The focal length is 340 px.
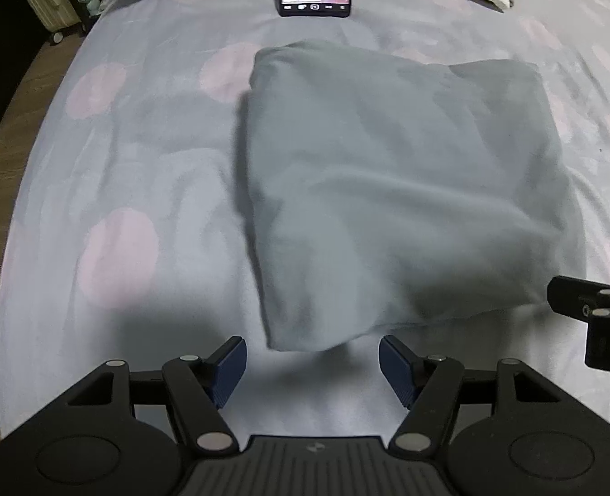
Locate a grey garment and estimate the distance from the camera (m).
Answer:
[395, 186], 0.187 m

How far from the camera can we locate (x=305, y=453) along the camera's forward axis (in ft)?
0.19

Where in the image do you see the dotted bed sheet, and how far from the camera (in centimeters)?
[131,164], 22.2 centimeters

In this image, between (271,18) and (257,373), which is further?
(271,18)

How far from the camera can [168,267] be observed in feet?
0.66

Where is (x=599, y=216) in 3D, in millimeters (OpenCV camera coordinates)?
(266, -33, 221)

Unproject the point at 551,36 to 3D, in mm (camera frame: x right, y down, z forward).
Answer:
(322, -291, 295)

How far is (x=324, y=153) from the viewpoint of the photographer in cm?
18.0

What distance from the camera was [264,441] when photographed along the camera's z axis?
0.06m

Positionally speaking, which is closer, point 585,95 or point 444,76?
point 444,76

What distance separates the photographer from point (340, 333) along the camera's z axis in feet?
0.58

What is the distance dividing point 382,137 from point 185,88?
16.3 cm

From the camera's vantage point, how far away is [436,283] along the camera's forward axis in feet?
0.62

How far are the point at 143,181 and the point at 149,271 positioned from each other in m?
0.07

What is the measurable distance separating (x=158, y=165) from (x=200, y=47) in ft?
0.41

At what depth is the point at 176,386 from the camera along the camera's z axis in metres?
0.08

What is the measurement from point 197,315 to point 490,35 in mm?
388

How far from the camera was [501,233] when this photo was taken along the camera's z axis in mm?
192
